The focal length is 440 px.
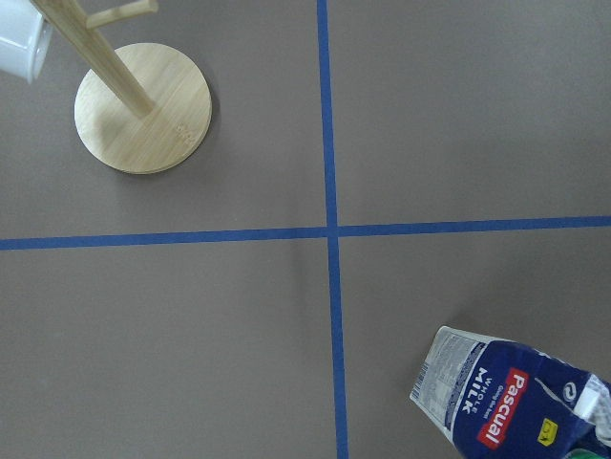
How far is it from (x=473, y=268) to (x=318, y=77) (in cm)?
23.1

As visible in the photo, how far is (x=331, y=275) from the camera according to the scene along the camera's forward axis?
1.328 feet

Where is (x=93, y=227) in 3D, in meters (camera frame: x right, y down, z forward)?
(-0.196, -0.005, 0.408)

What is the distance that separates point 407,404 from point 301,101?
0.966 feet

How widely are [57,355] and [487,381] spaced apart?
0.353 m

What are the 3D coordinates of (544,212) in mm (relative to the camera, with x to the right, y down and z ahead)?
(223, -18, 414)

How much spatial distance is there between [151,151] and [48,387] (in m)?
0.227

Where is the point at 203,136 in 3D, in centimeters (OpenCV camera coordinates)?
(-9.5, -8.9, 41.3)

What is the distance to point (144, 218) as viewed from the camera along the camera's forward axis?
0.410 m

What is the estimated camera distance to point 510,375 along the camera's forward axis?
262 mm

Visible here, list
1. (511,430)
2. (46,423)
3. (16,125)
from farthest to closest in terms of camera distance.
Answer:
(16,125), (46,423), (511,430)

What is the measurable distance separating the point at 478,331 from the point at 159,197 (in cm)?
31.6

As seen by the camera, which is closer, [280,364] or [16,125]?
[280,364]

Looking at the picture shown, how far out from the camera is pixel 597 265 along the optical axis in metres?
0.408

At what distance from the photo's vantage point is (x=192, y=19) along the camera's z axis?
1.434ft

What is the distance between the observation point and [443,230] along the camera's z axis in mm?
411

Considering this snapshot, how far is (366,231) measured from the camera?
41.0 centimetres

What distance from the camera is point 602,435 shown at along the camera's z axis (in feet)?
0.681

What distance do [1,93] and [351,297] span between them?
38.7 centimetres

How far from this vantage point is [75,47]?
292mm

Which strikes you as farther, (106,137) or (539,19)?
(539,19)

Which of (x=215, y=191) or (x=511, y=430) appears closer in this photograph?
(x=511, y=430)

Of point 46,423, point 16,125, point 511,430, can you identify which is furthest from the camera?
point 16,125
